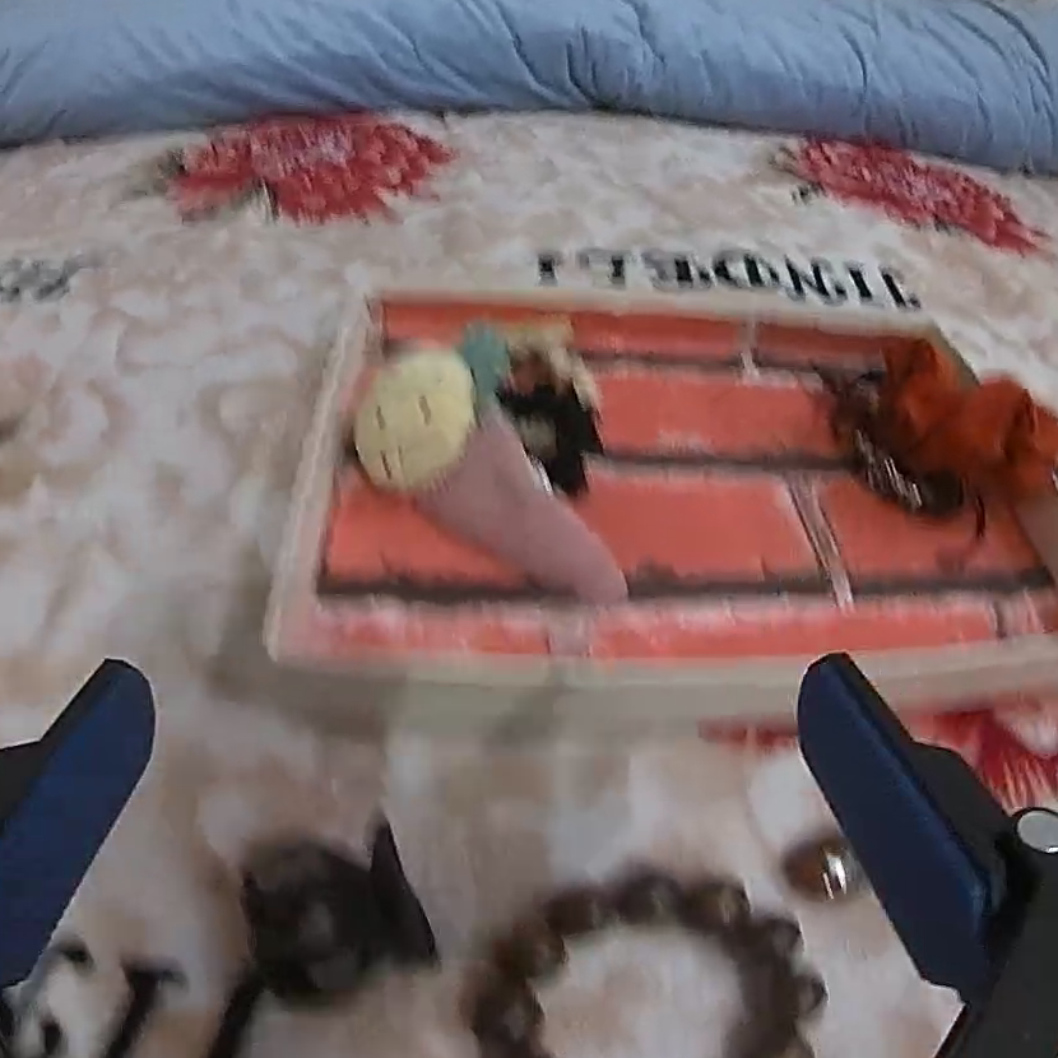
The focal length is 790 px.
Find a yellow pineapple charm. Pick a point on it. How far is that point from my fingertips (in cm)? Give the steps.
Where the fingertips would meet: at (469, 651), depth: about 13.1 cm
Yellow pineapple charm: at (416, 416), depth: about 29.5 cm
Forward = object depth - fingertip depth = 29.5 - 13.1 = 16.4 cm
Right of the fingertips: about -2.0 cm
Down from the fingertips: about -4.6 cm
Distance = sqrt(forward^2 + right^2 + down^2) = sqrt(16.4^2 + (-2.0)^2 + (-4.6)^2) = 17.1 cm
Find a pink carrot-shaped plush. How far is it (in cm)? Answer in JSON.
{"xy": [537, 513], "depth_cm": 28.7}
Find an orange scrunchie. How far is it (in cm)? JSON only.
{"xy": [968, 426], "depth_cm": 28.2}
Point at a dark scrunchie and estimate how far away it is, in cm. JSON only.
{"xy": [557, 416], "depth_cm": 32.3}
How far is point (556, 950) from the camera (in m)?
0.18
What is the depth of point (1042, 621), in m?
0.27
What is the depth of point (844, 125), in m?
0.74
